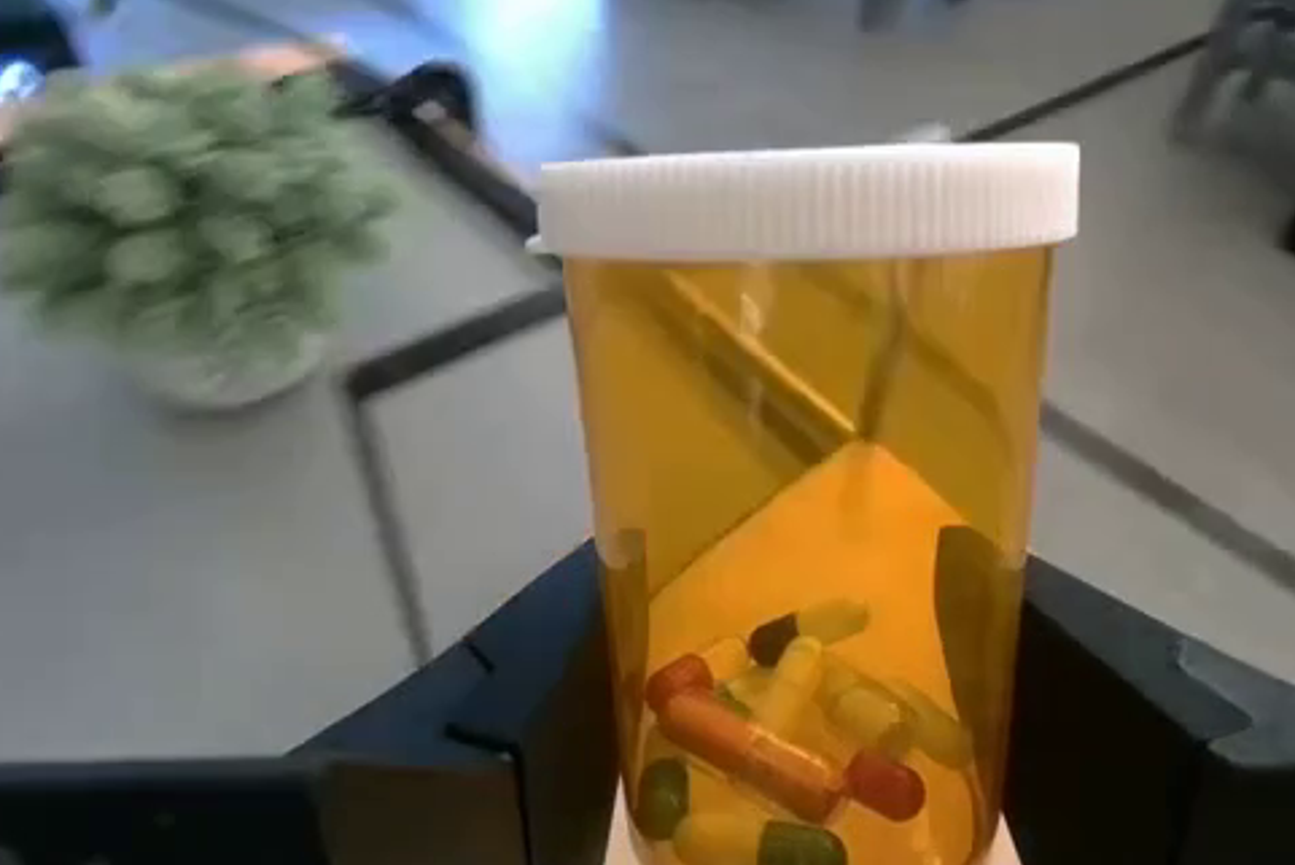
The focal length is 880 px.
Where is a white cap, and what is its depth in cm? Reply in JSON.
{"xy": [887, 200], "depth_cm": 5.6}
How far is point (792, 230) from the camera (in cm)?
5.8
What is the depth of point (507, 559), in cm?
36.2
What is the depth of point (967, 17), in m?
3.30
